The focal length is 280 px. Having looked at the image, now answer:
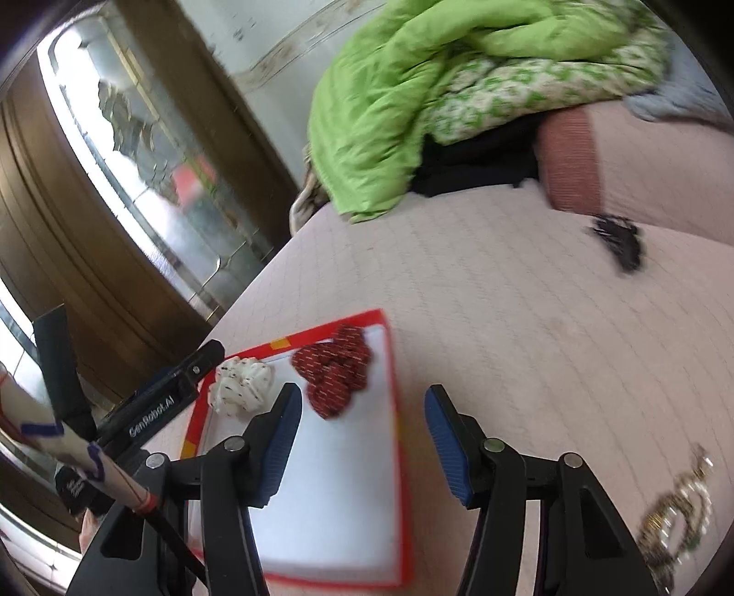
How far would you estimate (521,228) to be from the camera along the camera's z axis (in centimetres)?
34.0

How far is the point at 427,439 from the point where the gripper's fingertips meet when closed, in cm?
11.9

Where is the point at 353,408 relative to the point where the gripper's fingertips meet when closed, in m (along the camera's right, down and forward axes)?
(-0.010, 0.050, 0.128)

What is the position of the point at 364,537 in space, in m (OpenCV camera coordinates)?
(0.001, 0.169, 0.167)

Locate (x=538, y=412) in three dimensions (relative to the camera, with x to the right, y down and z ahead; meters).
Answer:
(0.142, 0.077, 0.186)

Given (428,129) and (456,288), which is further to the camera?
(428,129)

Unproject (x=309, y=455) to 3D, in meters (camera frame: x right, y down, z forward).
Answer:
(-0.049, 0.129, 0.236)

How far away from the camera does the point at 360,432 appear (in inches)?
9.31

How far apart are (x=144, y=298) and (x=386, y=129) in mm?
771

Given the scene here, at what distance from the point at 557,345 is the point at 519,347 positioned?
0.038m

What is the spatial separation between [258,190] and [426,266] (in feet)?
2.590

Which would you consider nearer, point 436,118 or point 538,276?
point 538,276

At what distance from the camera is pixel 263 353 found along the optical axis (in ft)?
1.145

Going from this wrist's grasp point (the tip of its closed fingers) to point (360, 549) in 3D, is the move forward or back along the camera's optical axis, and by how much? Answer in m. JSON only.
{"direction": "forward", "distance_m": 0.032}

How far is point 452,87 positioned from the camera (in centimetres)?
36.3

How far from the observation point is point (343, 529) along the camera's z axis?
0.579 feet

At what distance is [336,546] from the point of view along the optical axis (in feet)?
0.549

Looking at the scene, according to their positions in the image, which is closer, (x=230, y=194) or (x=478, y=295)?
(x=478, y=295)

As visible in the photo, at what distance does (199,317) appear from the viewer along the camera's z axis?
0.801 meters

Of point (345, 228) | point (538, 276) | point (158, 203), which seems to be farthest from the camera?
point (158, 203)

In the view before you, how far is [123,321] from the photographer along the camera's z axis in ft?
1.969

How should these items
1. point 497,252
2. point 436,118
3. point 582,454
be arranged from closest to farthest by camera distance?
point 582,454 → point 497,252 → point 436,118

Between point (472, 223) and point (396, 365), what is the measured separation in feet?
0.807

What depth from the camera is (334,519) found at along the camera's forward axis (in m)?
0.185

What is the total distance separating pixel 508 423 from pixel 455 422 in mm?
144

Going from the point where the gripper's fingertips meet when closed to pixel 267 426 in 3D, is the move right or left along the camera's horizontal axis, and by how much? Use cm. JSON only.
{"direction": "left", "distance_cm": 3.3}

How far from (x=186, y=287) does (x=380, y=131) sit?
71.7 centimetres
